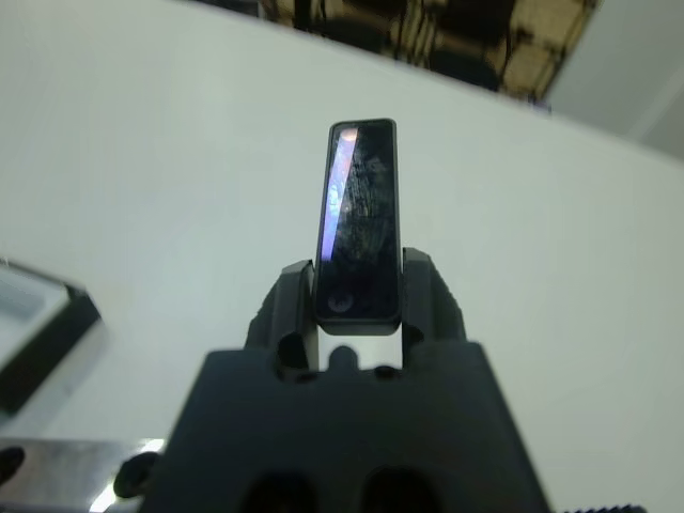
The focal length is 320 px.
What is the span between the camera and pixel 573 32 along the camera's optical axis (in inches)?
71.44

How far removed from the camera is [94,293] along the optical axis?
0.153 m

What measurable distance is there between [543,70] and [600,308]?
95.74 inches

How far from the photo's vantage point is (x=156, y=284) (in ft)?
0.535

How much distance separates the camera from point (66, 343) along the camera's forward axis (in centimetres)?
13.0

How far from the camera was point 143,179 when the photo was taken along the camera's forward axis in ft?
0.709

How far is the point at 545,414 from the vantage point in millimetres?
159

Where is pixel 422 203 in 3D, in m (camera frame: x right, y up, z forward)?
(0.059, 0.060, 0.268)

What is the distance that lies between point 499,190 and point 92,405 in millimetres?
337

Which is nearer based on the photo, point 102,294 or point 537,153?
point 102,294

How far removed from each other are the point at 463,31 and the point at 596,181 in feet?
6.663

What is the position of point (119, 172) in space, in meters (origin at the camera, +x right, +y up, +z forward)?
(-0.160, 0.070, 0.216)

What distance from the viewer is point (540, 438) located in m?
0.150

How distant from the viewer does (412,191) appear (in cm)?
27.5

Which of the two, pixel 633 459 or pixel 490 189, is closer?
pixel 633 459

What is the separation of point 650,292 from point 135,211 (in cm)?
37.7

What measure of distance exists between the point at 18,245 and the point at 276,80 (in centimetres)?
32.2

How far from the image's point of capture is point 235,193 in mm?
225

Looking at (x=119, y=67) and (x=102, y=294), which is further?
(x=119, y=67)

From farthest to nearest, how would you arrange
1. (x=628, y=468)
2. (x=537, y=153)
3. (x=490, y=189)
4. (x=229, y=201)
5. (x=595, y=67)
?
(x=595, y=67), (x=537, y=153), (x=490, y=189), (x=229, y=201), (x=628, y=468)

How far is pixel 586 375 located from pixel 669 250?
0.760 feet

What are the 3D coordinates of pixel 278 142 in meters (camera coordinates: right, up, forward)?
(-0.067, 0.119, 0.286)

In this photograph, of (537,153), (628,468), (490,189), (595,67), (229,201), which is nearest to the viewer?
(628,468)
